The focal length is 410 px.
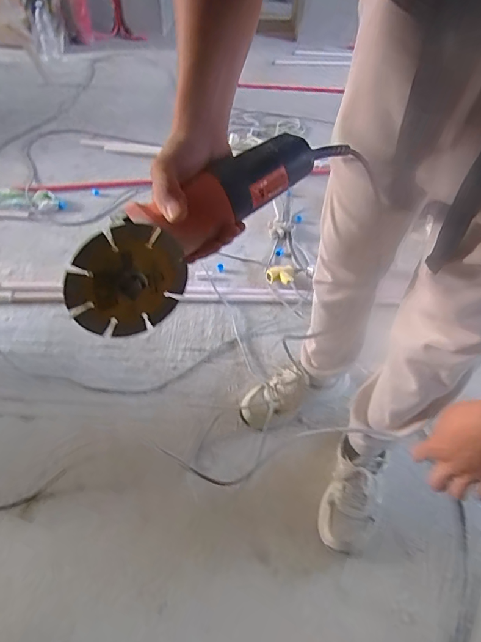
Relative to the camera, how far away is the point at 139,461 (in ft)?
2.979

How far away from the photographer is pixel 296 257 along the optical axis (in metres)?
1.463

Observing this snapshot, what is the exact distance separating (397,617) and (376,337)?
2.084 ft

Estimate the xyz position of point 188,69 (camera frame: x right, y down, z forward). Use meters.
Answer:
(-0.052, -0.252, 0.408)

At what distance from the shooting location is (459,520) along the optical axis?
858mm

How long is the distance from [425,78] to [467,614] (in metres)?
0.881

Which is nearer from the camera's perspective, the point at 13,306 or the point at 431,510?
the point at 431,510

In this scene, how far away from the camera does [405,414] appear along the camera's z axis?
2.498 ft

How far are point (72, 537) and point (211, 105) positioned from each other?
82.1cm

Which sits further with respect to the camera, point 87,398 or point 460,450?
point 87,398

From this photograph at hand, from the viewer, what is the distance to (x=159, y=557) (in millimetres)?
791

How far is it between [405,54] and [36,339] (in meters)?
1.098

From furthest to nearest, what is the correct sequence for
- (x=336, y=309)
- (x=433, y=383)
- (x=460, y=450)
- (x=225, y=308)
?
(x=225, y=308)
(x=336, y=309)
(x=433, y=383)
(x=460, y=450)

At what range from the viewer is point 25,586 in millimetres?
755

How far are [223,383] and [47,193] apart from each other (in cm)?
112.0

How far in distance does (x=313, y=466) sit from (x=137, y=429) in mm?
418

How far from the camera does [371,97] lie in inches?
20.56

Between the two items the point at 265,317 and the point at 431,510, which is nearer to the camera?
the point at 431,510

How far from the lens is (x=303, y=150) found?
1.379ft

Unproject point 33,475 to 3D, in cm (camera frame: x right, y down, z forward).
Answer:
(-44.9, 33.5, 88.4)

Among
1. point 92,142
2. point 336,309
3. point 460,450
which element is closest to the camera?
point 460,450

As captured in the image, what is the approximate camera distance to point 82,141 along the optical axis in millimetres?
2003

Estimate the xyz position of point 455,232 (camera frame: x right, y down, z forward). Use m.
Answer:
(0.272, -0.111, 0.514)
